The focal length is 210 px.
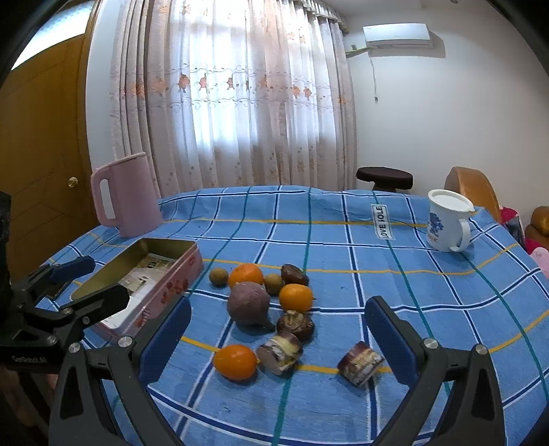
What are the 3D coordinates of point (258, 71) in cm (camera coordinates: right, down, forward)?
(-13.3, -118.7, 117.1)

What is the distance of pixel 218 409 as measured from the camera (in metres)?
0.129

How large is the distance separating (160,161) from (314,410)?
48.42 inches

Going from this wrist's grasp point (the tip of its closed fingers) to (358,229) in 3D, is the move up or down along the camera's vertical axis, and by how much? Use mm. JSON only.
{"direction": "up", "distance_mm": 51}

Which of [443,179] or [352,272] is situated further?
[443,179]

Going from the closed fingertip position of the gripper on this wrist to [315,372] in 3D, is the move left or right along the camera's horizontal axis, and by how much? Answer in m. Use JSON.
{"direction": "right", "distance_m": 0.035}

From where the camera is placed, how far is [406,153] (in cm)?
194.3

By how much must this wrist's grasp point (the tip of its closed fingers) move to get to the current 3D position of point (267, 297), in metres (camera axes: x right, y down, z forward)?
(-0.011, 0.029, 0.087)

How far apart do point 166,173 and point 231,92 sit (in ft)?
2.249

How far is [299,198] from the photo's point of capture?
471 millimetres

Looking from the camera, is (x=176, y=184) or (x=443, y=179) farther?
(x=443, y=179)

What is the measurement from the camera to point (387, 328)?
0.079m

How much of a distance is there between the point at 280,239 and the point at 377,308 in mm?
314

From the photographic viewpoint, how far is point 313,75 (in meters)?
1.562

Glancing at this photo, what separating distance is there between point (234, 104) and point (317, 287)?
136.1cm

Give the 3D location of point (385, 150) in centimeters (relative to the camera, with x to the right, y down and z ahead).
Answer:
(127.8, -101.1, 210.3)

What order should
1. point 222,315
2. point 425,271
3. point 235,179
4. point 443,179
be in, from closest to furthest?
point 222,315
point 425,271
point 235,179
point 443,179

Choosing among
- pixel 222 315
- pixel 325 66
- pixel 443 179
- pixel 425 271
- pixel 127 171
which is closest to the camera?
pixel 222 315

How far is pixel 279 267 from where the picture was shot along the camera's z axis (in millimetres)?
320

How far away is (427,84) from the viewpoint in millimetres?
1388

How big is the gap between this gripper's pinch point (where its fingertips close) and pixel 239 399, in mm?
111

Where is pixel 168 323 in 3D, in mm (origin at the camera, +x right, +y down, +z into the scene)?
(-49, 39, 81)

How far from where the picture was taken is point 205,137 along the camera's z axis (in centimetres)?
115.1

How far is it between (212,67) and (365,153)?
1961mm

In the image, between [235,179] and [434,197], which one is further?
[235,179]

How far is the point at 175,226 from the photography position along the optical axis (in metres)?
0.502

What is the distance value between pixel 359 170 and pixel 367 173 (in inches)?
5.14
